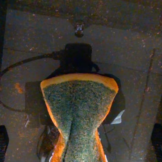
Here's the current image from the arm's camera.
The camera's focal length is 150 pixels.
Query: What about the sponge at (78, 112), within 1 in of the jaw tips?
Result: Yes.
